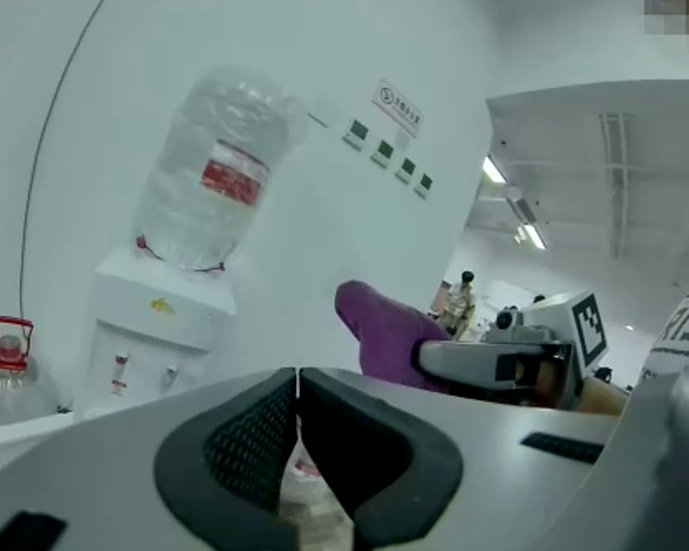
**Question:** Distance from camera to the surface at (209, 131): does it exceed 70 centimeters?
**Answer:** nope

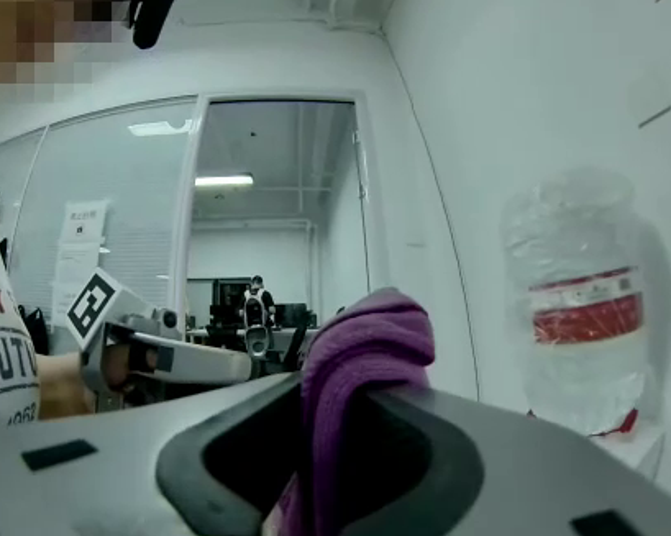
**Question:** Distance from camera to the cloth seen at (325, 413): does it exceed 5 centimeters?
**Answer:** yep

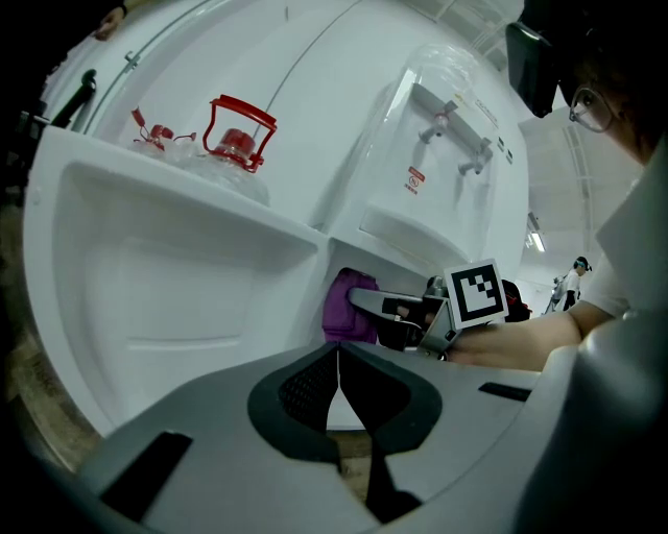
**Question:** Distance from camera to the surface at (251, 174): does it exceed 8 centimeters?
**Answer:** yep

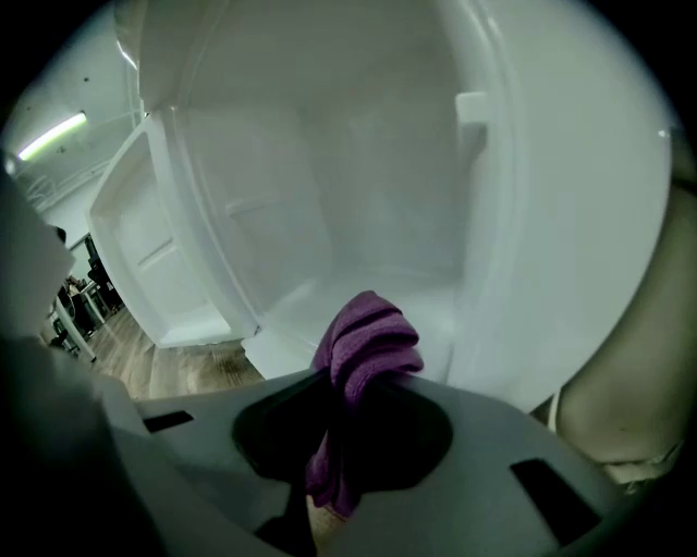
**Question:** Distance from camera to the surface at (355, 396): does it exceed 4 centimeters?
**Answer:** yep

